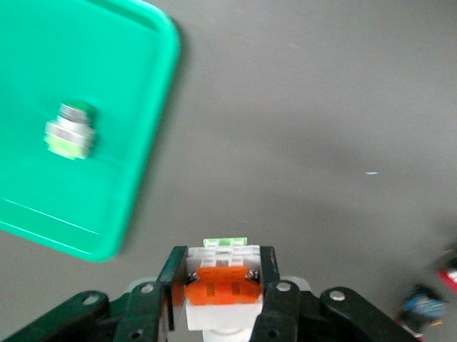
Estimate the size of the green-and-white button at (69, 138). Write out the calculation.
Actual size ≈ 6.1 cm
Opposite edges: (69, 158), (71, 106)
Size in the image = √((71 - 69)² + (158 - 106)²) = 52 px
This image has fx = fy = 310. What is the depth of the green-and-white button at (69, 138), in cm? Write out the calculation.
Depth = focal length × actual size / size in the image = 310 × 6.1 / 52 = 36.4 cm
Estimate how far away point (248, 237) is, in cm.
41.3
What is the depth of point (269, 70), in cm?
33.4
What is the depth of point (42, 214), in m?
0.420
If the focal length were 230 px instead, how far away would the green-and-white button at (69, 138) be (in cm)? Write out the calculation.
Depth = focal length × actual size / size in the image = 230 × 6.1 / 52 = 27.0 cm
